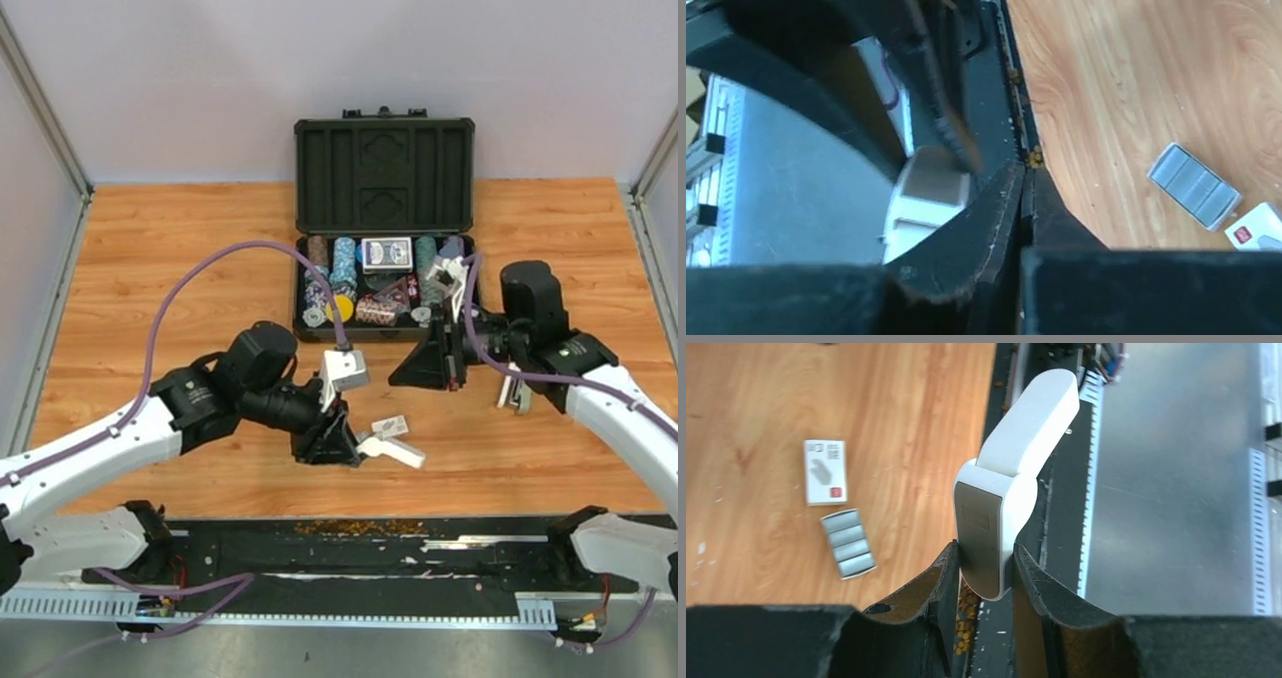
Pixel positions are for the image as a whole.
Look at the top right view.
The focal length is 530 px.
What's the minimum gripper opening that fits around the staples at (x=1193, y=185)? Measure in millimetres. No need to be exact.

30

How much distance separates the camera from the staples at (x=1193, y=185)? Measure in millimetres. No need to be exact.

330

